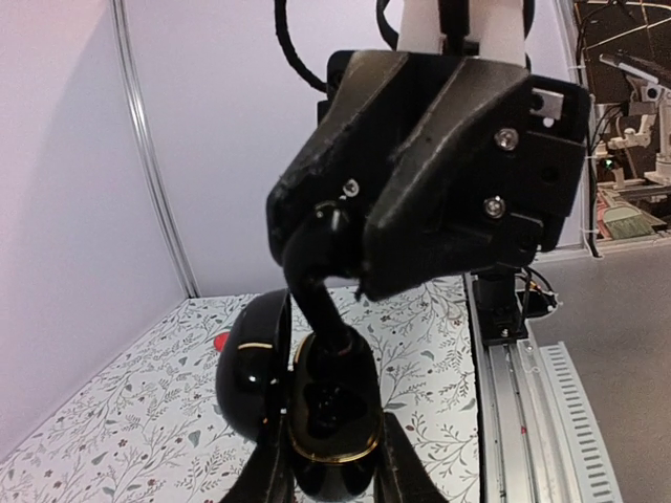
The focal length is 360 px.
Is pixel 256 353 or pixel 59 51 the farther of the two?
pixel 59 51

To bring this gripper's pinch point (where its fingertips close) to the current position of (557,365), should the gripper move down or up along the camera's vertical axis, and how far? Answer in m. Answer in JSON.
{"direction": "down", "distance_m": 0.100}

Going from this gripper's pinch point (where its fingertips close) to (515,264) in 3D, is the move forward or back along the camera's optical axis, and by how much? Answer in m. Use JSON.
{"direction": "forward", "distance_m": 0.021}

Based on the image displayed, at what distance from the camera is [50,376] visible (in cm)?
52.0

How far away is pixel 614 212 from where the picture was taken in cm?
70.9

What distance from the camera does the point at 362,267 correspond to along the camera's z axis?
5.7 centimetres

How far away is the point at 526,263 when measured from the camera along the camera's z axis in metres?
0.113

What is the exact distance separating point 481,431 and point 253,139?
71.7 centimetres

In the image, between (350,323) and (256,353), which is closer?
(256,353)

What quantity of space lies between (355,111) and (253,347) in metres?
0.057

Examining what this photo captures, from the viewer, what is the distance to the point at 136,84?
797 mm

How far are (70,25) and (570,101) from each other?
1003mm

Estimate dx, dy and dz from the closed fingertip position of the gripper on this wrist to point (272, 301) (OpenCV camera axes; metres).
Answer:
(-0.016, -0.037, 0.001)

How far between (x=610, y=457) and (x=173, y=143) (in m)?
1.025

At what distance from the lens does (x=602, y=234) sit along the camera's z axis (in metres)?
0.677

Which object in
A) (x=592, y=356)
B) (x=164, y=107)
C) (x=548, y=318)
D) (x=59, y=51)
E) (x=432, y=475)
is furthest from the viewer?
(x=164, y=107)

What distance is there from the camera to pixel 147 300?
81.8 cm

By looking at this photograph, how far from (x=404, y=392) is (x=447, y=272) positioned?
0.384 meters

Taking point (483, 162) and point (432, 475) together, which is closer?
point (483, 162)

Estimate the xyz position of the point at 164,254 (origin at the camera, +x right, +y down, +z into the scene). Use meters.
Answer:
(-0.457, 0.019, 0.900)

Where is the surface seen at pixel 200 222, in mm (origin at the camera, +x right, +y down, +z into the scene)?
(-345, -64, 894)

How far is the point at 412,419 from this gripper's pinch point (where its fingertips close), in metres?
0.333

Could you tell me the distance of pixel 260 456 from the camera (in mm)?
62

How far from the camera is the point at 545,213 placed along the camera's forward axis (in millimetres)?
106

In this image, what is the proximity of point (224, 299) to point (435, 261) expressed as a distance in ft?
2.760

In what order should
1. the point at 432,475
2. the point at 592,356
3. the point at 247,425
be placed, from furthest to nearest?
the point at 592,356, the point at 432,475, the point at 247,425

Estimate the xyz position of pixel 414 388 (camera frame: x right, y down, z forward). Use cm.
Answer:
(10.6, 18.2, 42.8)
